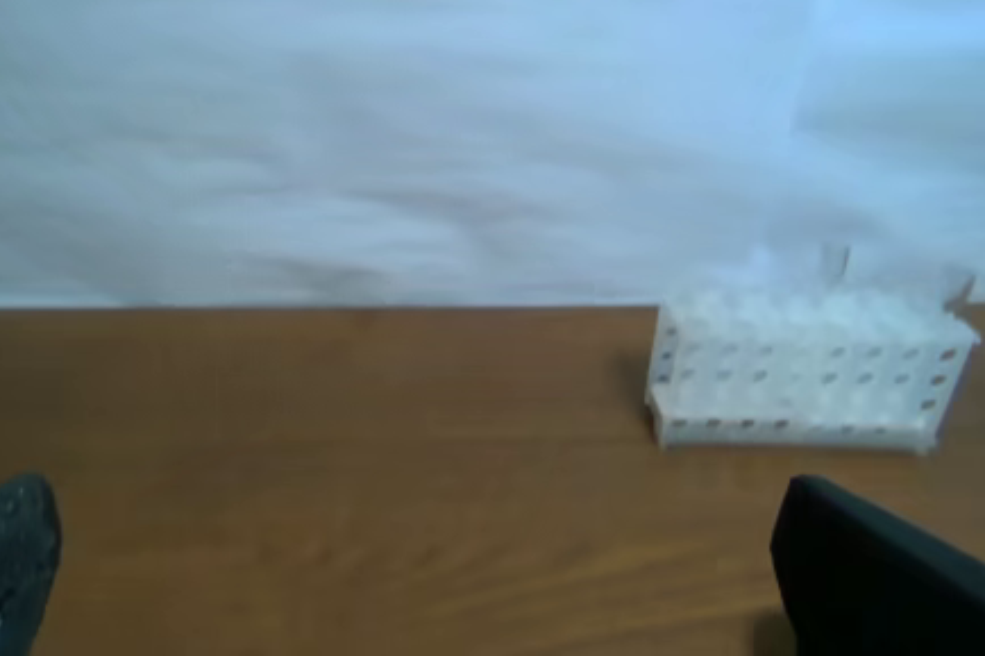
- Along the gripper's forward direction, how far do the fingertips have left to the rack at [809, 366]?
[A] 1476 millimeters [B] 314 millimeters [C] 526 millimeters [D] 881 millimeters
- [B]
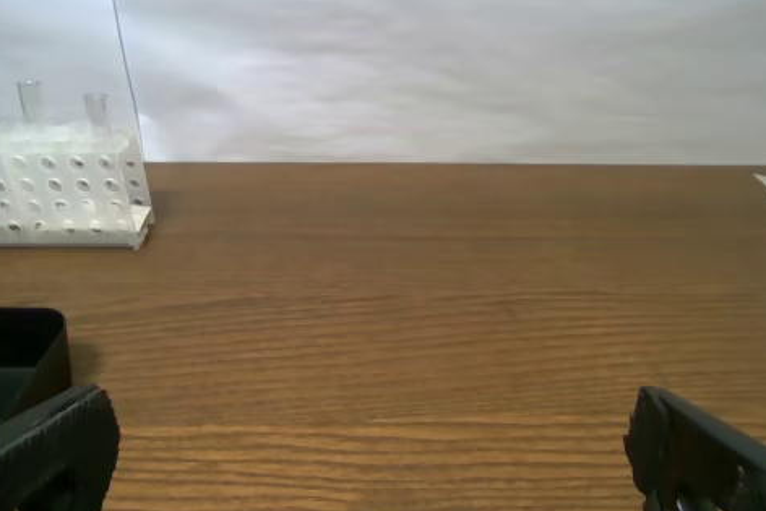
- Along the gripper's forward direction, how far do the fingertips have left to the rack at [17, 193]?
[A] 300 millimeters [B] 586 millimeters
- [A]
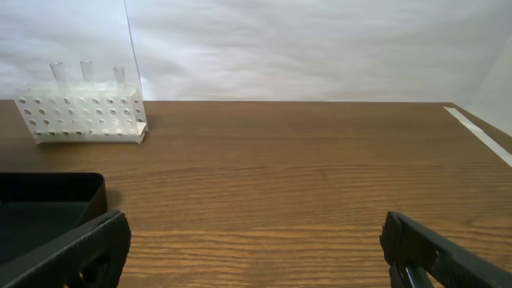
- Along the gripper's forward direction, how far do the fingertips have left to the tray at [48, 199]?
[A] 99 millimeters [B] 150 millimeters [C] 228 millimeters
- [B]
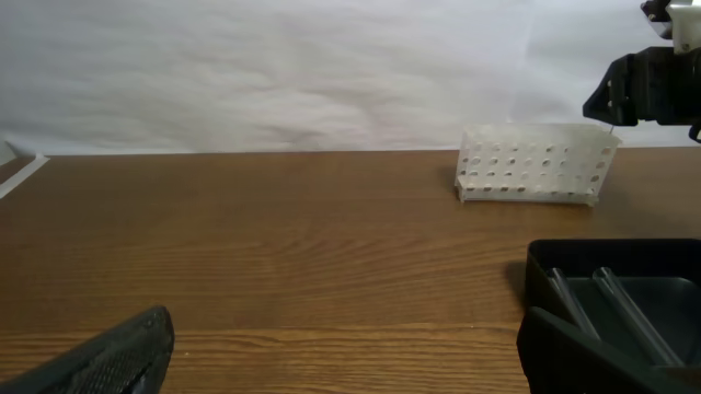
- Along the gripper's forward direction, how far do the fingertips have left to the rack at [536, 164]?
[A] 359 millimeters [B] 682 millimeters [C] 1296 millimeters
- [A]
